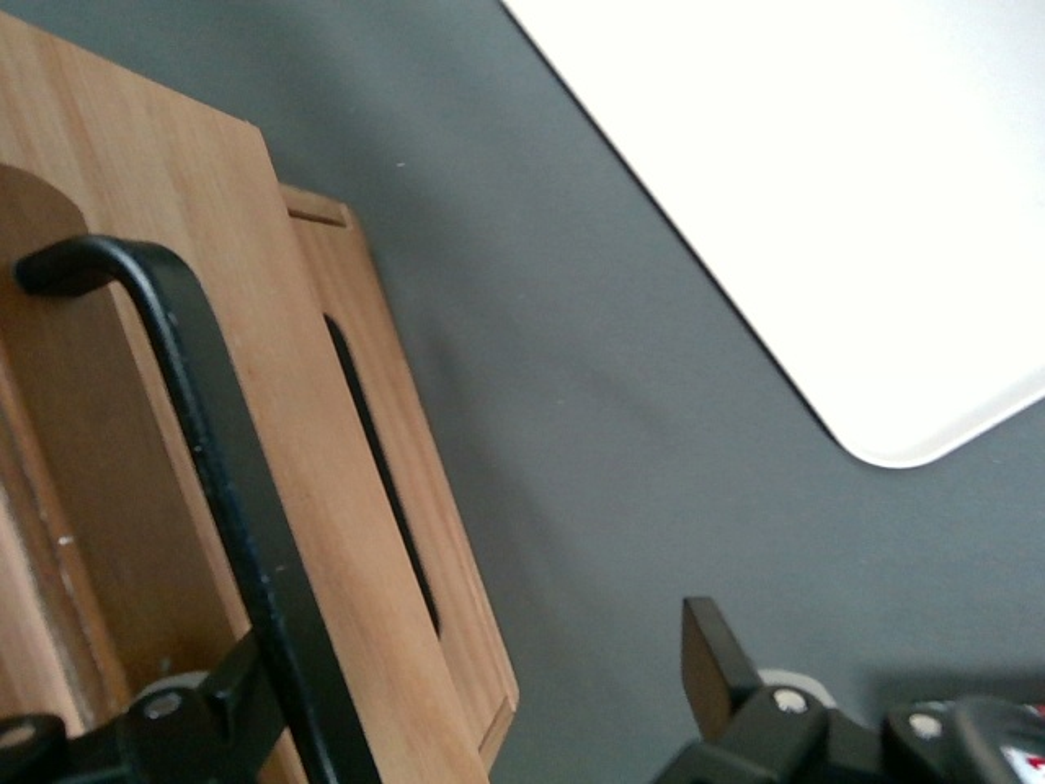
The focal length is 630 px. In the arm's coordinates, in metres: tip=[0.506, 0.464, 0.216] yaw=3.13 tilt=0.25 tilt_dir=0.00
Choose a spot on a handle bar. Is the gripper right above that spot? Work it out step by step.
Handle bar: pixel (211, 474)
Spot straight below the gripper: (612, 429)
Error right in the image: about -0.041 m
Error up in the image: about 0.044 m, ignoring height (the point only appears below the landing spot because of the viewpoint)
Image right, in the arm's axes = (cos(yaw), sin(yaw)) = (cos(3.13), sin(3.13)) = (-1.000, 0.012)
Image up, in the arm's axes = (-sin(yaw), cos(yaw)) = (-0.012, -1.000)
Move = error right * image right + error up * image up = -0.041 * (-1.000, 0.012) + 0.044 * (-0.012, -1.000) = (0.040, -0.044) m
New position = tip + move = (0.506, 0.464) + (0.040, -0.044) = (0.546, 0.420) m
Length of the move = sqrt(0.040^2 + (-0.044)^2) = 0.059 m
Lined up (within 0.02 m)? 0.059 >= 0.02, so no
